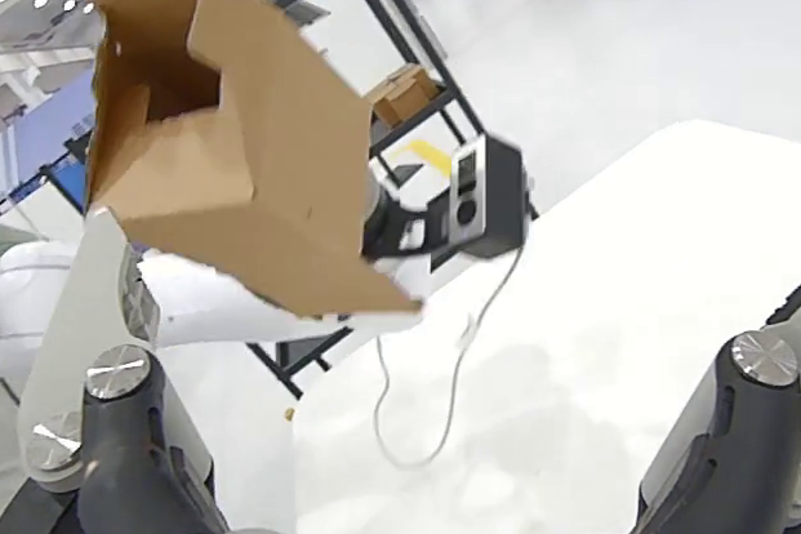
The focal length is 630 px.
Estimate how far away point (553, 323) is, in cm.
58.8
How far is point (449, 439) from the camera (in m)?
0.537
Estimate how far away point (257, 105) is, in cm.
22.4
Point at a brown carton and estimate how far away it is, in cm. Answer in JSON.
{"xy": [226, 155], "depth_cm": 21.6}
